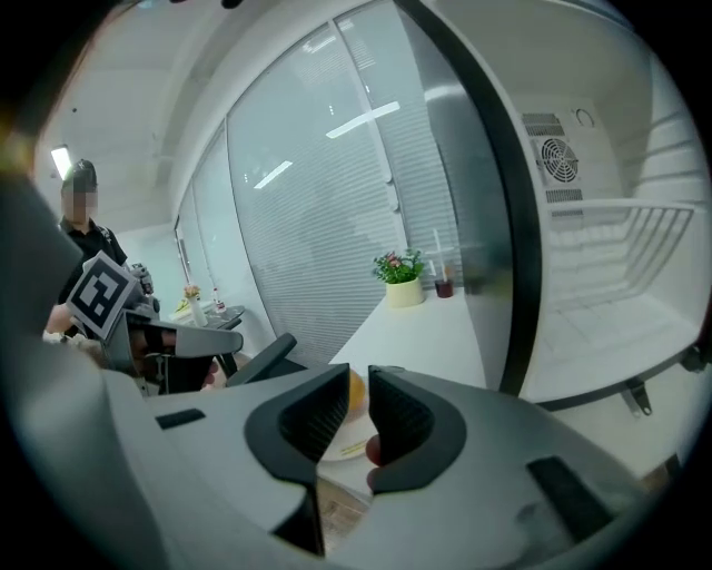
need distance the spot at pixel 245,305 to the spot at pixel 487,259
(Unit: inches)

66.8

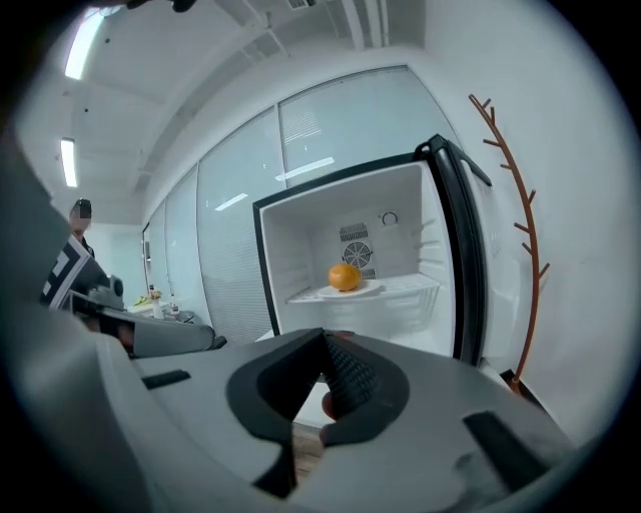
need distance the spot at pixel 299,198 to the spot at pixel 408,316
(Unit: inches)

18.4

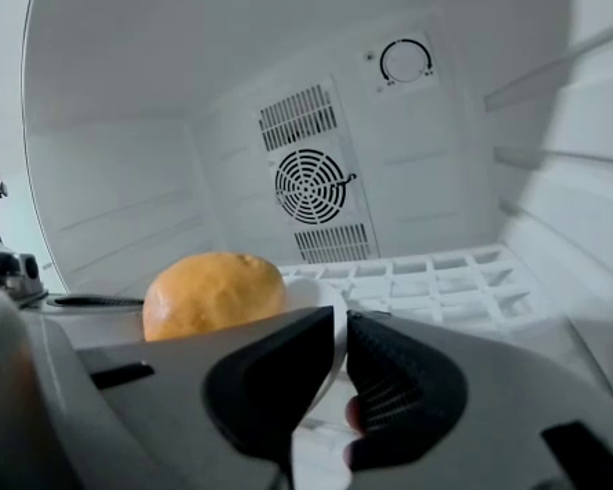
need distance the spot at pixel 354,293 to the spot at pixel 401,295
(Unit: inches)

1.5

